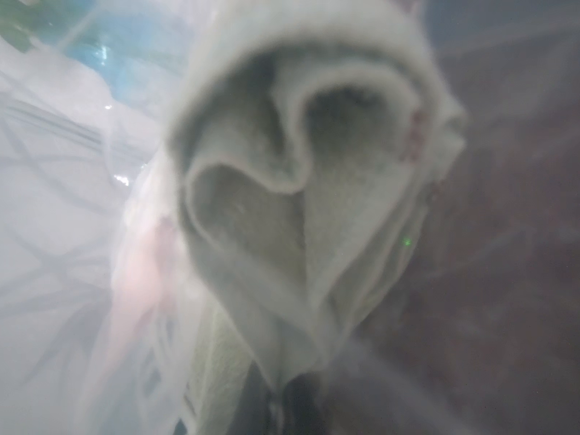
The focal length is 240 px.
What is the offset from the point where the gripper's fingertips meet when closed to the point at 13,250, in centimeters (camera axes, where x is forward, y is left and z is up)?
(36.7, 56.0, -1.2)

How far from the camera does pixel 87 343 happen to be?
507 millimetres

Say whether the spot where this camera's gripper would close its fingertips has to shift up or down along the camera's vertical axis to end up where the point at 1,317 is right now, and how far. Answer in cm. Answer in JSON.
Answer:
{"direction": "down", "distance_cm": 12.8}

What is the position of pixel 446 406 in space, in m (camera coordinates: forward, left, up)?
(0.083, -0.051, -0.058)

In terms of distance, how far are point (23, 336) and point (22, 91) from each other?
0.464m

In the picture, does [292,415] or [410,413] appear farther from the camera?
[410,413]

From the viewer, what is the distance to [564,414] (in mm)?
67

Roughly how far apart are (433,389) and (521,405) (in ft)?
0.075

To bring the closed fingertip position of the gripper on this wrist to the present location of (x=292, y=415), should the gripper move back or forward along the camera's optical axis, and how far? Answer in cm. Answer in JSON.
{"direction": "back", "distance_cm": 3.0}

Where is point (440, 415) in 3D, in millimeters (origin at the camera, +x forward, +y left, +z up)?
(84, -50, -61)

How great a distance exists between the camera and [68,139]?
566 mm

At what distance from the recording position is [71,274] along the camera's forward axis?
51.5 cm

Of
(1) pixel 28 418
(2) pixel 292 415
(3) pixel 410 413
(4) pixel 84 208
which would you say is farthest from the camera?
(4) pixel 84 208

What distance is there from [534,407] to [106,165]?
0.791 m

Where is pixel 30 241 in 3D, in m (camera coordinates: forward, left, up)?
(0.481, 0.550, -0.047)

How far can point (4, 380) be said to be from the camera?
0.417 m

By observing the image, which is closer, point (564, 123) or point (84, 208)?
point (564, 123)

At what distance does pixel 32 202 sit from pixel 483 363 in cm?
75.3

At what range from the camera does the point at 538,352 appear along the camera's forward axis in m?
0.073

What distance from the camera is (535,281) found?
7.7cm

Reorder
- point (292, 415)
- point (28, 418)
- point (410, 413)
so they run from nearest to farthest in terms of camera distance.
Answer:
point (292, 415) → point (410, 413) → point (28, 418)

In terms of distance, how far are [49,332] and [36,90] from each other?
468 mm

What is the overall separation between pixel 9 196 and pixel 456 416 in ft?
2.488

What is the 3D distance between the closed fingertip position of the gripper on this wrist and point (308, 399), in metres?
0.029

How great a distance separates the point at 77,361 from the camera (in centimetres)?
49.0

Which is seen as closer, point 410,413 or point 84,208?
point 410,413

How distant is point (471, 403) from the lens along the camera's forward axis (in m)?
0.079
